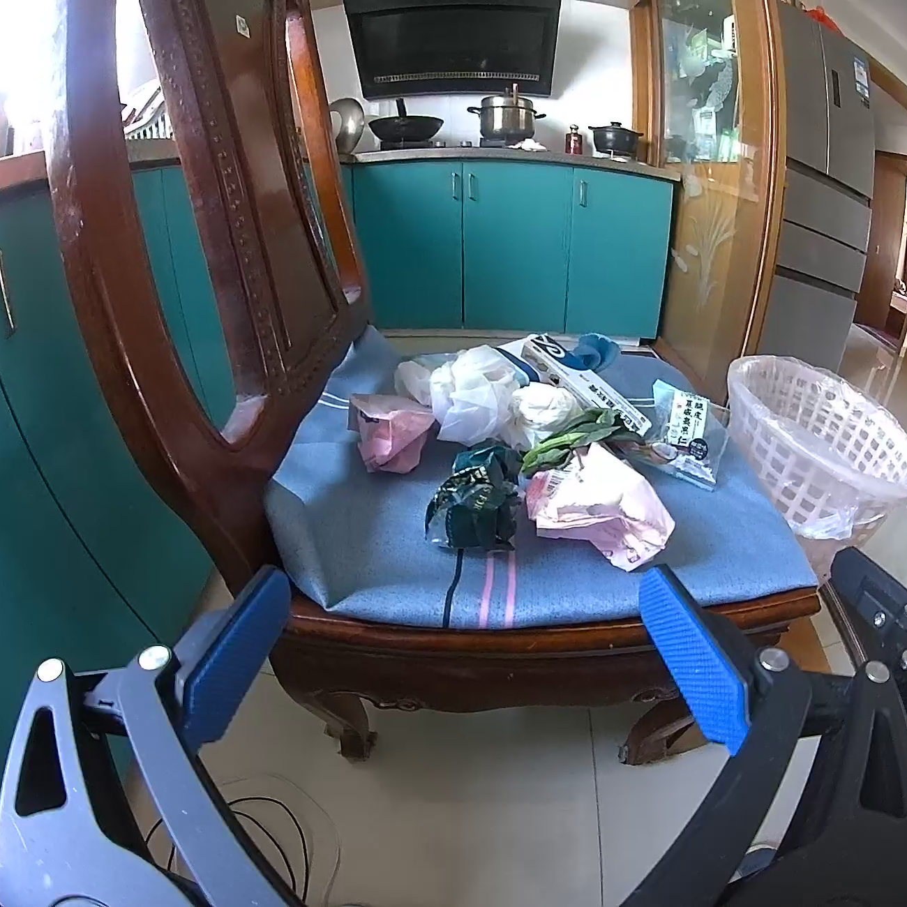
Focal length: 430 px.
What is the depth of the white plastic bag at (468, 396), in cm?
34.8
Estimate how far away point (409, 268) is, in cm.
159.0
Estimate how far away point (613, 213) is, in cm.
142.1
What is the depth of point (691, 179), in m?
1.230
